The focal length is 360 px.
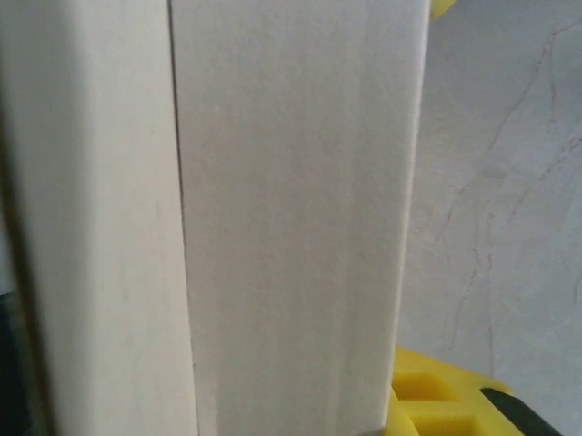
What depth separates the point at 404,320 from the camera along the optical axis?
0.583 feet

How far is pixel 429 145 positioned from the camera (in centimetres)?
17.3

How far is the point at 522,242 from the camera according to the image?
0.524 ft

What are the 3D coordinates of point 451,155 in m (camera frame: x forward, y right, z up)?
(0.169, 0.079, 0.030)

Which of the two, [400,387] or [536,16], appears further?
[536,16]

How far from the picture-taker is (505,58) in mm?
161

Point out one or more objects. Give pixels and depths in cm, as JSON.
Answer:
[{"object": "paper box", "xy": [291, 218], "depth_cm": 5.2}]

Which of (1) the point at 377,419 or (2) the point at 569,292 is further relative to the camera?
(2) the point at 569,292

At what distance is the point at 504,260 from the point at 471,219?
0.023m

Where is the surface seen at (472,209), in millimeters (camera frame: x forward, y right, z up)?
(167, 88, 5)

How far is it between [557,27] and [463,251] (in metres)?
0.105

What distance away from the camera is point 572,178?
153 mm

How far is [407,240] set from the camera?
17.7 cm

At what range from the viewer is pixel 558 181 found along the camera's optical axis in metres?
0.154

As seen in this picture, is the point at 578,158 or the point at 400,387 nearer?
the point at 400,387

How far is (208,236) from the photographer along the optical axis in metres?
0.051

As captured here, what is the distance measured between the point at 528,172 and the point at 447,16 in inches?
3.26

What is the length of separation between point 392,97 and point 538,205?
14.6 cm
